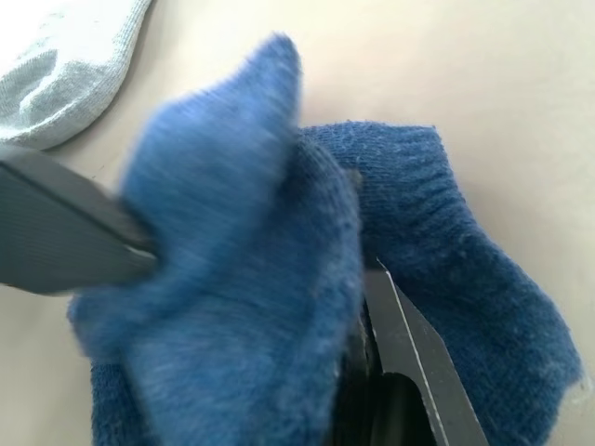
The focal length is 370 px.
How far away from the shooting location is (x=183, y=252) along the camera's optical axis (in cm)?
7.5

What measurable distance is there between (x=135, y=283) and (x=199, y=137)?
0.033 meters

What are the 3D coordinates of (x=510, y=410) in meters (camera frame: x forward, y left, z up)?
(0.072, -0.044, -0.037)

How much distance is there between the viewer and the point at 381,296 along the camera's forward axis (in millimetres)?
71

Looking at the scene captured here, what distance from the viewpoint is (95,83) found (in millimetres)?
169

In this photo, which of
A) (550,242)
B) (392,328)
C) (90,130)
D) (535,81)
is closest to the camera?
(392,328)

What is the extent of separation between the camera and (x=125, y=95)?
0.172m

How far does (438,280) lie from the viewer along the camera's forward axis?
0.284 feet

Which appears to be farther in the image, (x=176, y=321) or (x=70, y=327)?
(x=70, y=327)

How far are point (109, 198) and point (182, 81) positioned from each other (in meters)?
0.111

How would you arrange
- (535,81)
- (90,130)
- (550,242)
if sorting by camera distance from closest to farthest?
(550,242)
(535,81)
(90,130)

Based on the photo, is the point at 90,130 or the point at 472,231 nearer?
the point at 472,231

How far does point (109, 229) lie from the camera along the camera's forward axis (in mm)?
67

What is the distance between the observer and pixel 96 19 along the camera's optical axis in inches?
7.26

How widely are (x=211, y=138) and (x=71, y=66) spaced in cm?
14.4

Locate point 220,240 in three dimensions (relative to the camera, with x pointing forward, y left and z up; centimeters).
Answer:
(7.5, 1.5, -0.4)

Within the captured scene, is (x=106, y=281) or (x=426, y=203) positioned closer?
(x=106, y=281)

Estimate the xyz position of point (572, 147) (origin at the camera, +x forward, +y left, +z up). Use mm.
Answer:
(100, -77, 21)

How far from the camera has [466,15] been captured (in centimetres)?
13.0

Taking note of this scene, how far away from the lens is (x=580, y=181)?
94 millimetres

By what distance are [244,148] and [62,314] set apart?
0.101 m

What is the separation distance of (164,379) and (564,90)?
5.24 inches
